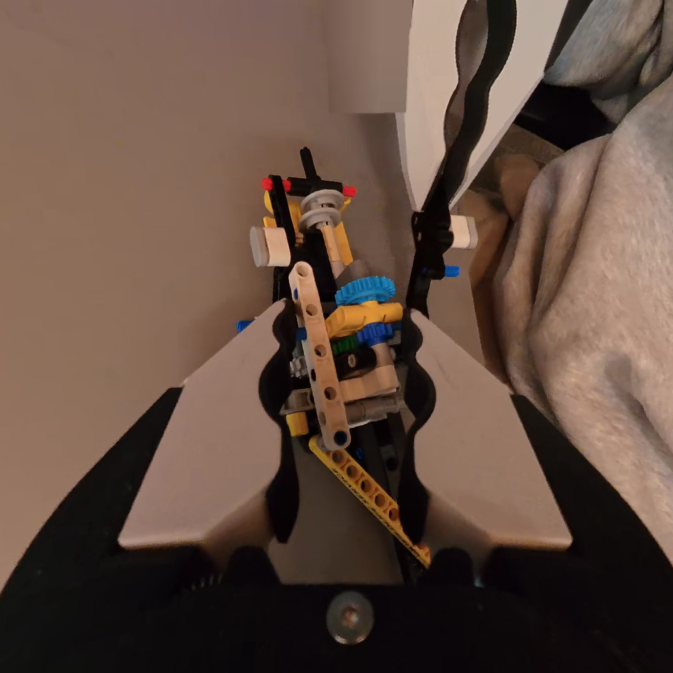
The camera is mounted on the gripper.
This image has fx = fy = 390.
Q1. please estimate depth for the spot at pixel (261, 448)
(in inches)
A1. 3.1 inches

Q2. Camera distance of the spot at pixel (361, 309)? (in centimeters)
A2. 13.8 centimeters

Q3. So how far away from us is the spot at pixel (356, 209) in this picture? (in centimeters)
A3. 22.6 centimeters

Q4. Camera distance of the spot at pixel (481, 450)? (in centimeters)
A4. 7.6 centimeters

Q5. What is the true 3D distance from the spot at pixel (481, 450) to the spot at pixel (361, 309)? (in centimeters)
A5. 7.2 centimeters

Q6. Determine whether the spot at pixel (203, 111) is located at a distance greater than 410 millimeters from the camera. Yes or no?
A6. no

